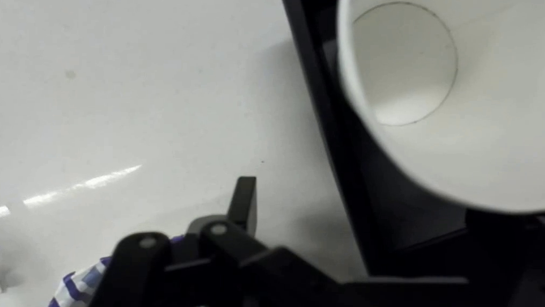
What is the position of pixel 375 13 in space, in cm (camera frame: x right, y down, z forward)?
(5.3, -7.3, 20.2)

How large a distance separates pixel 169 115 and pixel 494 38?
0.16 meters

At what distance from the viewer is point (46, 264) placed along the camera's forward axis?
222mm

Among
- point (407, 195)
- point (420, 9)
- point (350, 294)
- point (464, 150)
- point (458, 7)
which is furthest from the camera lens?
point (407, 195)

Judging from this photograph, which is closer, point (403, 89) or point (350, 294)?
point (350, 294)

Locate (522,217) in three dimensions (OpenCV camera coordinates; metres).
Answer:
(0.079, 0.020, 0.122)

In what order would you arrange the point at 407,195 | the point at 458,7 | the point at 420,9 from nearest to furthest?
the point at 458,7 → the point at 420,9 → the point at 407,195

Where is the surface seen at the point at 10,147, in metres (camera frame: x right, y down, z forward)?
(-0.136, -0.003, 0.210)

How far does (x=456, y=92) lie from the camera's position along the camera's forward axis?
0.630ft

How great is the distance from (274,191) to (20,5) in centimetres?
15.8

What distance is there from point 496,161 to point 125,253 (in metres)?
0.11

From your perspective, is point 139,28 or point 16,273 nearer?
point 139,28

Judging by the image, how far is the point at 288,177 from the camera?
0.22 m

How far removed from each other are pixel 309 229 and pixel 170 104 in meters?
0.10

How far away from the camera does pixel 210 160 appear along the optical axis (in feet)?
0.70

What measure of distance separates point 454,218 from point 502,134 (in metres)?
0.10

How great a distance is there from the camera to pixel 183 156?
214 mm

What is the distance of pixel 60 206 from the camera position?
0.710 ft

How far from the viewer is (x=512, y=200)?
3.76 inches

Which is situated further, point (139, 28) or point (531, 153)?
point (139, 28)

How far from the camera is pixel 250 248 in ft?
0.35

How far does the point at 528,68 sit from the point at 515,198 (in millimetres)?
74

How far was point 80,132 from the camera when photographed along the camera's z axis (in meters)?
0.21
